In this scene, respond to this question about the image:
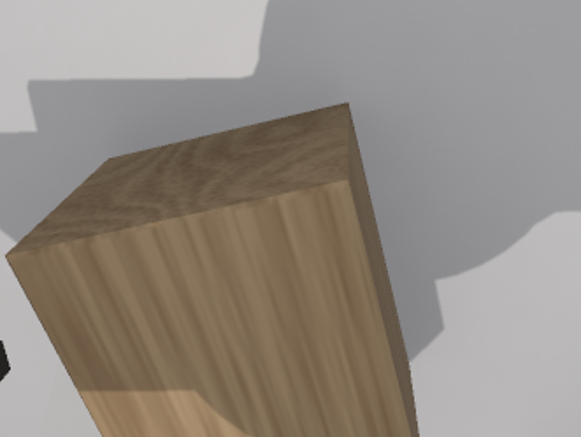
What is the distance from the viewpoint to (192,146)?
115 mm

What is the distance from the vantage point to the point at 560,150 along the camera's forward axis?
11.6 centimetres

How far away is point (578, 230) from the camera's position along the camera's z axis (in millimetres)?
122

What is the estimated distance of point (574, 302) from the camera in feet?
0.42

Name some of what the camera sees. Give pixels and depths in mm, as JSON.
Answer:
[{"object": "block", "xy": [236, 332], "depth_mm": 87}]

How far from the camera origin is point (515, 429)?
0.14 metres

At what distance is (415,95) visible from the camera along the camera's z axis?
11.5 cm

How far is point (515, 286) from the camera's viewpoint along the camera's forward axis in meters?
0.13

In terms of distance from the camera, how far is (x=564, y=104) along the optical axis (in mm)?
113
